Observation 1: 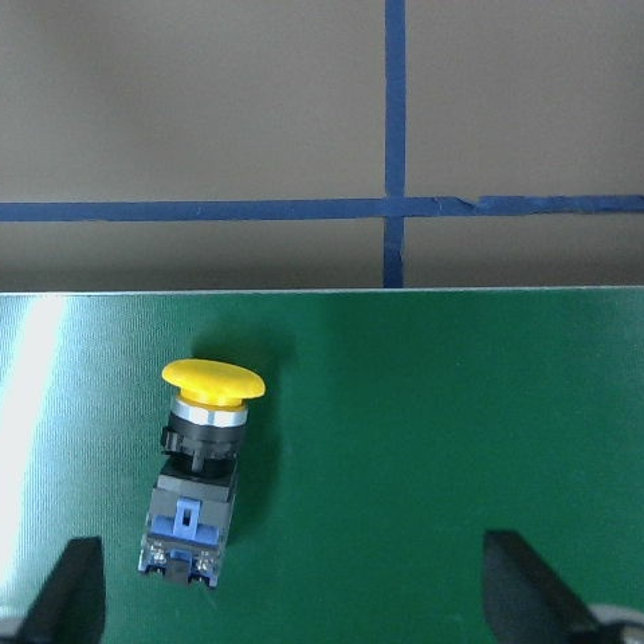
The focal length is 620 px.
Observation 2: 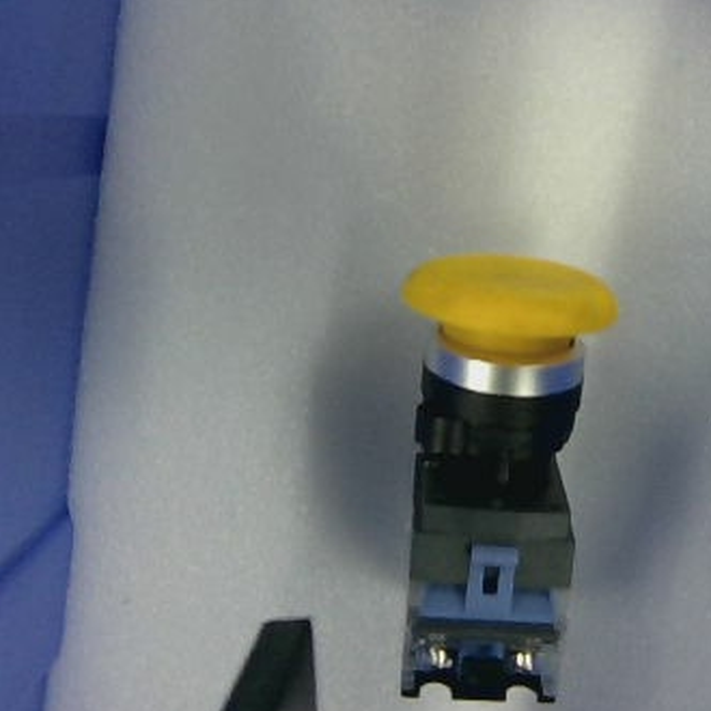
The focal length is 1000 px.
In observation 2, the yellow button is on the right.
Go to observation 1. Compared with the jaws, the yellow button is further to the left in the image.
